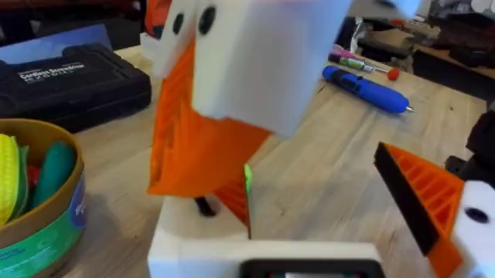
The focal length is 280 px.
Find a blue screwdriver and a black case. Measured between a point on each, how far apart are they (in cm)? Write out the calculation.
Blue screwdriver: at (379, 95), depth: about 60.6 cm
Black case: at (76, 89), depth: about 39.0 cm
Offset in the image plane: about 52.3 cm
Depth offset = 60.6 - 39.0 = 21.6 cm
Distance = sqrt(offset in the image plane^2 + depth offset^2) = sqrt(52.3^2 + 21.6^2) = 56.6 cm
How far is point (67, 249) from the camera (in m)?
0.251
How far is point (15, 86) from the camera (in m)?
0.370
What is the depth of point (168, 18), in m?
0.163
